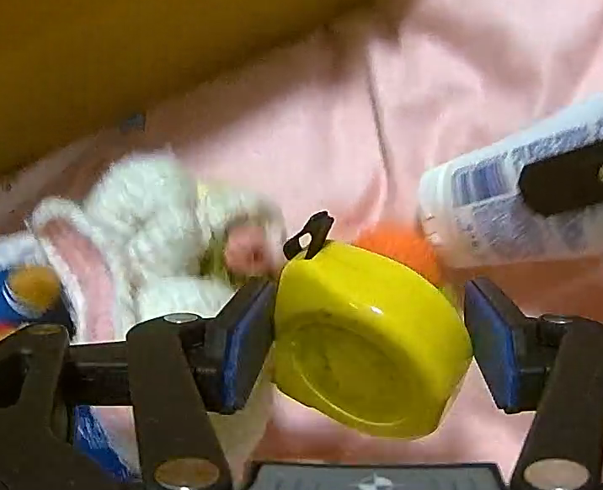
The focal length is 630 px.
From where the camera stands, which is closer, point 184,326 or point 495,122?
point 184,326

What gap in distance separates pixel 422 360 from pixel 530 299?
5.25 inches

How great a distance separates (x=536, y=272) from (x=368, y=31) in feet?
0.469

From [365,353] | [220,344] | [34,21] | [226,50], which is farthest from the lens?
[226,50]

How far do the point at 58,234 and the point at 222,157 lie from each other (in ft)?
0.343

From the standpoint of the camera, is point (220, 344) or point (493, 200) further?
point (493, 200)

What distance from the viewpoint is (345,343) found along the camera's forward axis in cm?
13.9

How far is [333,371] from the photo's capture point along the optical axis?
0.145m

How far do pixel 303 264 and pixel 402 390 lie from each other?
3.5 cm

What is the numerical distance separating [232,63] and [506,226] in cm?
15.9

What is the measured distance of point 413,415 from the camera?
0.135 metres

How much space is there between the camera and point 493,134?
0.256 metres

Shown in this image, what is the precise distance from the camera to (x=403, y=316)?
12.8cm

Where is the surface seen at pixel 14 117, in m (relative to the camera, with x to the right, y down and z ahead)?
(-0.115, -0.046, 0.227)

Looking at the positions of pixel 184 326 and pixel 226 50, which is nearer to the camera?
pixel 184 326

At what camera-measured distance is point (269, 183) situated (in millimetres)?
273

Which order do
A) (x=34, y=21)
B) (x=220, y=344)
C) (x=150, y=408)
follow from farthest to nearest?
(x=34, y=21) > (x=220, y=344) > (x=150, y=408)

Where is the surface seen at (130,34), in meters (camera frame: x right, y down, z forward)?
(-0.068, -0.079, 0.229)

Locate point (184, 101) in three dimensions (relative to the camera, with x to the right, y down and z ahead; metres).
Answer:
(-0.056, -0.066, 0.286)

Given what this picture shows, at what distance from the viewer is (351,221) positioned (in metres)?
0.272

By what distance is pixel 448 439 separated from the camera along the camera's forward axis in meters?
0.233

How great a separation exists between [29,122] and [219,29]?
0.091 meters

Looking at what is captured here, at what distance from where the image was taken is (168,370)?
90 mm
